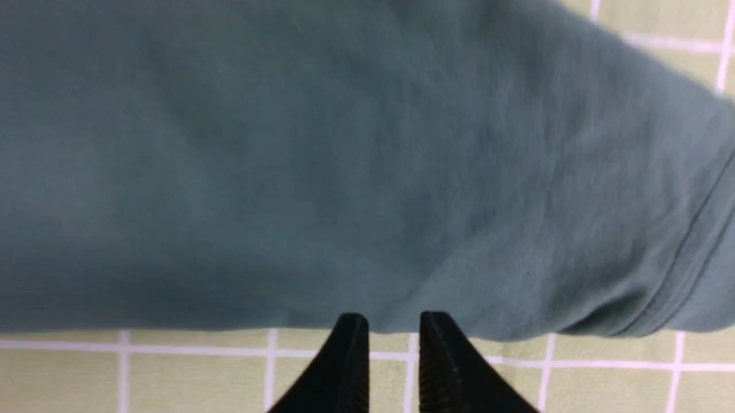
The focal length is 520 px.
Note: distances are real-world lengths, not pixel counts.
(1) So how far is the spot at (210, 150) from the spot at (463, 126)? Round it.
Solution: From the spot at (210, 150) to the spot at (463, 126) it is 3 inches.
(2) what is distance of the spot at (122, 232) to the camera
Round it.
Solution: The distance from the camera to the spot at (122, 232) is 6 inches.
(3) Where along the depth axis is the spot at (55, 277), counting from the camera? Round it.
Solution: The camera's distance to the spot at (55, 277) comes out to 6 inches.
